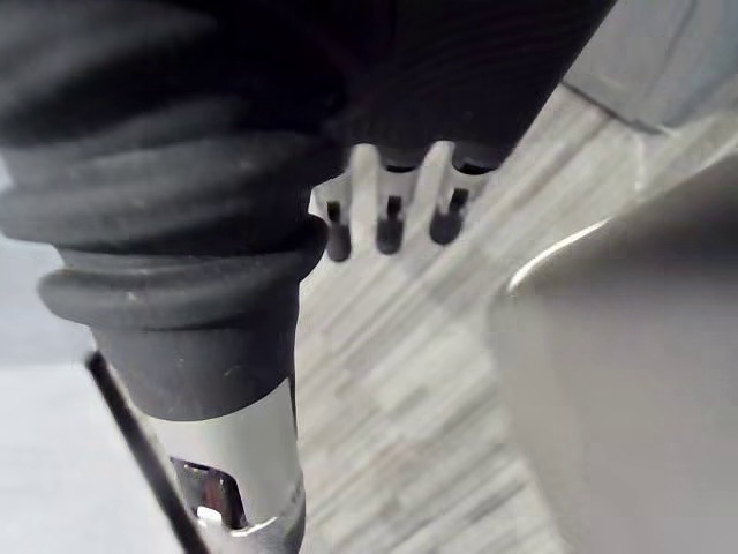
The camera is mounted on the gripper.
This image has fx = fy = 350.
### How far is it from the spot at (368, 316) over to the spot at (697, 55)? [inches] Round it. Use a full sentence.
The direct distance between the spot at (368, 316) and the spot at (697, 55) works out to 21 in.

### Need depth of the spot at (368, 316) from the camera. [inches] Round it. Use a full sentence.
The spot at (368, 316) lies at roughly 25 in from the camera.

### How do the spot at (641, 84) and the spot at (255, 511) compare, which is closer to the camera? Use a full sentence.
The spot at (641, 84) and the spot at (255, 511) differ in depth, and the closer of them is the spot at (255, 511).

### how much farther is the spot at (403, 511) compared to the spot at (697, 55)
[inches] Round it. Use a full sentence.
The distance from the camera to the spot at (403, 511) exceeds that to the spot at (697, 55) by 10 in.

